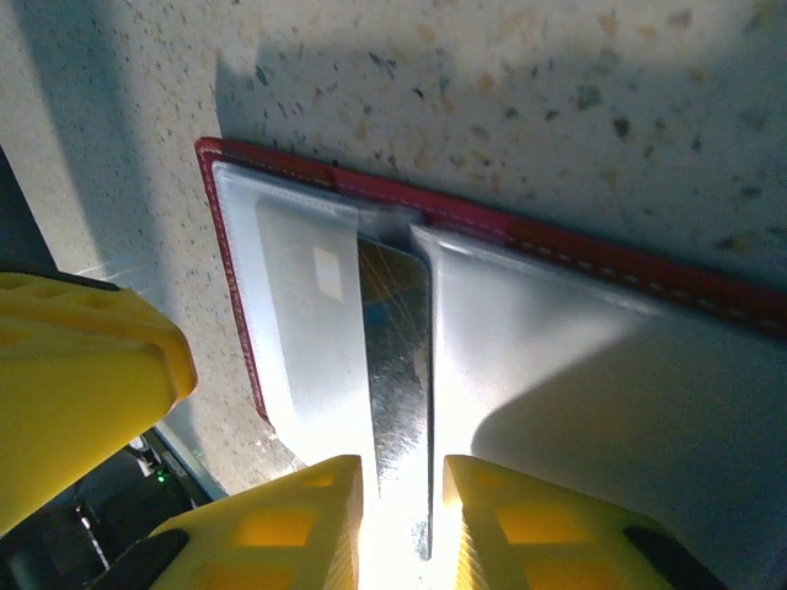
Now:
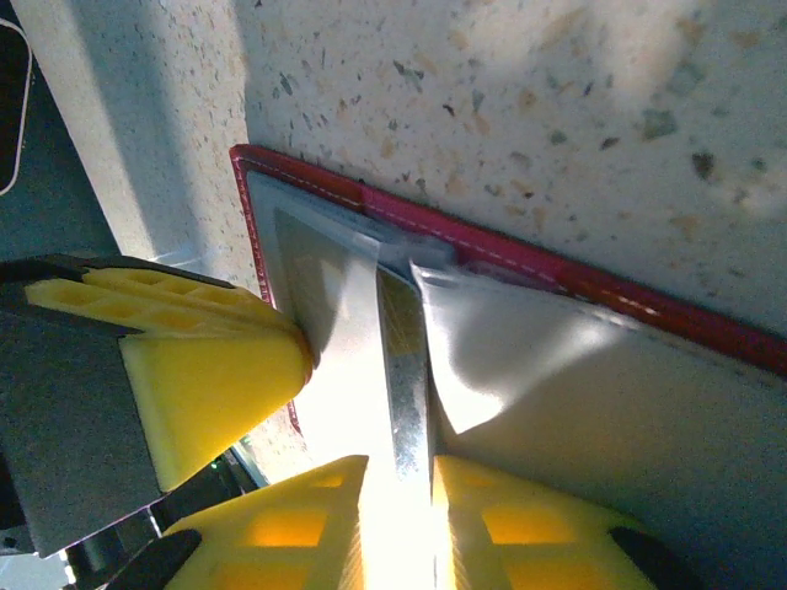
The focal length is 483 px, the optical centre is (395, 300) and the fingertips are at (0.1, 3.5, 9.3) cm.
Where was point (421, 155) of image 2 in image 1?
[392, 135]
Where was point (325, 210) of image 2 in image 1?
[296, 193]
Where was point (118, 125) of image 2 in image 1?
[63, 124]
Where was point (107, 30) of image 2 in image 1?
[58, 25]
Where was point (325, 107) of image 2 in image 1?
[301, 96]
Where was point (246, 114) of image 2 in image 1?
[217, 106]
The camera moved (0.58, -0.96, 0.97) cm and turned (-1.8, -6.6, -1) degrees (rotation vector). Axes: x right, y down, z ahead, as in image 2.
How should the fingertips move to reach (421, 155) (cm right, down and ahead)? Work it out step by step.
Match in image 1: (392, 135)
Lens distortion: small
Without the rotation = (392, 135) rotated by (1.8, 6.6, 1) degrees = (451, 117)
Disparity in y = 117 − 155 = -38 px
Pixels from centre = 117 − 300 = -183 px
Depth = (focal length × move down − pixels from centre × move ahead) ÷ disparity = (483 × (-0.96) − (-183) × 0.97) ÷ (-38) = (-463.68 − (-177.51)) ÷ (-38) = -286.17 ÷ (-38) = 7.5 cm
Right of the camera = (x − centre x) × depth ÷ focal length = (421 − 395) × 7.5 ÷ 483 = 0.4 cm
Down from the camera = (y − centre y) × depth ÷ focal length = (155 − 300) × 7.5 ÷ 483 = -2.3 cm
Offset = (right, down, depth) − fingertips = (0.4, -2.3, 7.5) − (0.1, 3.5, 9.3) = (0.3, -5.8, -1.8) cm
Is that point where the fingertips would close? no
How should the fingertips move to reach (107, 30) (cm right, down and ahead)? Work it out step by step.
Match in image 1: (58, 25)
Lens distortion: small
Without the rotation = (58, 25) rotated by (1.8, 6.6, 1) degrees = (134, 19)
Disparity in x = 134 − 107 = 27 px
Pixels from centre = 134 − 395 = -261 px
Depth = (focal length × move right − pixels from centre × move ahead) ÷ disparity = (483 × 0.58 − (-261) × 0.97) ÷ 27 = (280.14 − (-253.17)) ÷ 27 = 533.31 ÷ 27 = 19.8 cm
Right of the camera ≈ -12.0 cm
Down from the camera ≈ -11.3 cm
Offset = (right, down, depth) − fingertips = (-12.0, -11.3, 19.8) − (0.1, 3.5, 9.3) = (-12.1, -14.8, 10.5) cm
Is that point where the fingertips would close? no
